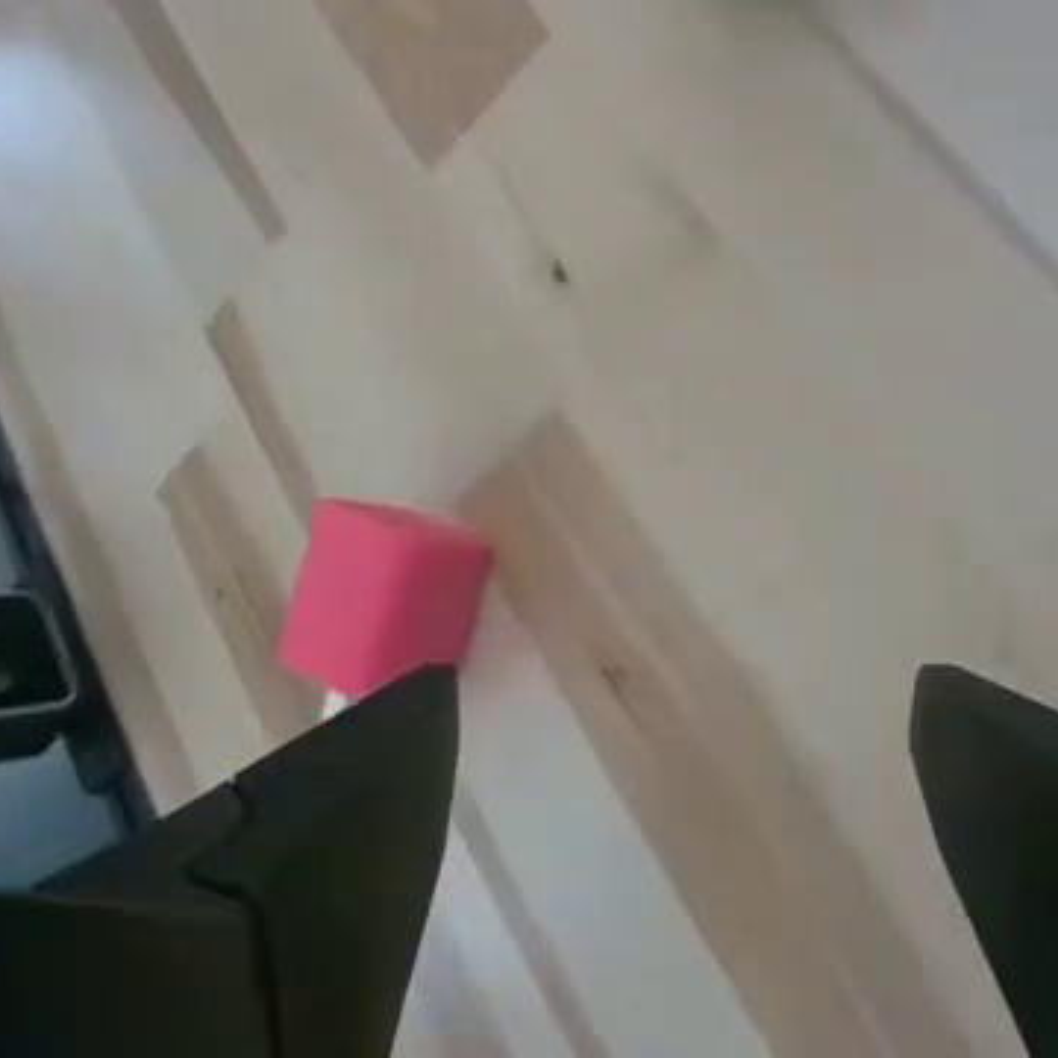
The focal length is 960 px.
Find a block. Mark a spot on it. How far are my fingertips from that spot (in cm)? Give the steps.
Where the fingertips would meet: pixel (688, 698), depth ≈ 10.9 cm
Block: pixel (383, 589), depth ≈ 20.5 cm
Forward = object depth − fingertip depth = 20.5 − 10.9 = 9.6 cm
Right of the fingertips ≈ -5.6 cm
Down from the fingertips ≈ -0.7 cm
Straight-line distance = √(forward² + right² + down²) = √(9.6² + (-5.6)² + (-0.7)²) = 11.1 cm
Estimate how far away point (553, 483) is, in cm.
22.3
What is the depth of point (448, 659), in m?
0.228
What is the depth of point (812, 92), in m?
0.196
